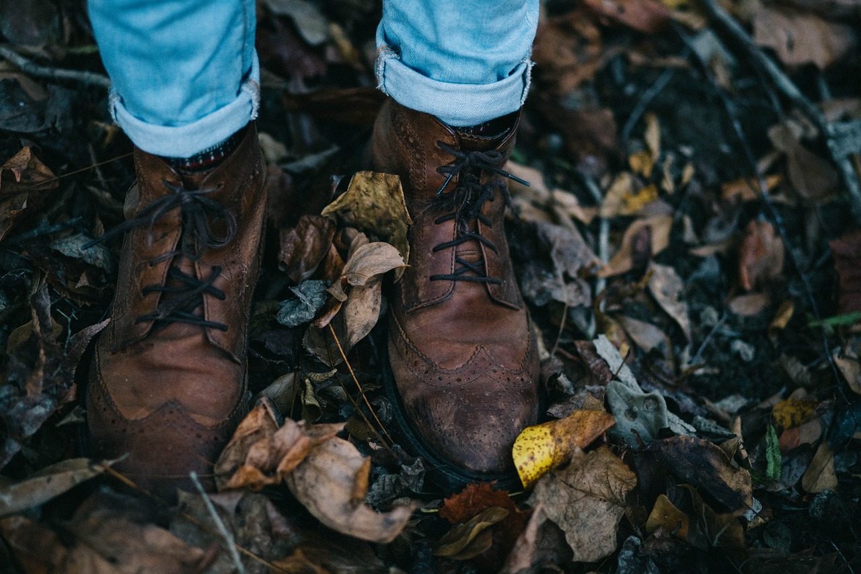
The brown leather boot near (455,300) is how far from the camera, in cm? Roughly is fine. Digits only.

62

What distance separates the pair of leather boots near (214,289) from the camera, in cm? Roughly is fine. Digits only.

57

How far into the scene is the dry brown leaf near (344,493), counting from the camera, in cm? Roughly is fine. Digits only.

52

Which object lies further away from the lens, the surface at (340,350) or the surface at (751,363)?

surface at (751,363)

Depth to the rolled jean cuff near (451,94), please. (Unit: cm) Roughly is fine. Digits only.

56

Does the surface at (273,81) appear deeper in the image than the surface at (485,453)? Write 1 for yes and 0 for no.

1

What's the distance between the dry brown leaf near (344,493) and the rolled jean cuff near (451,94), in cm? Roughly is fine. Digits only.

28

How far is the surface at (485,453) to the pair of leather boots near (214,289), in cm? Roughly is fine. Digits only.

22

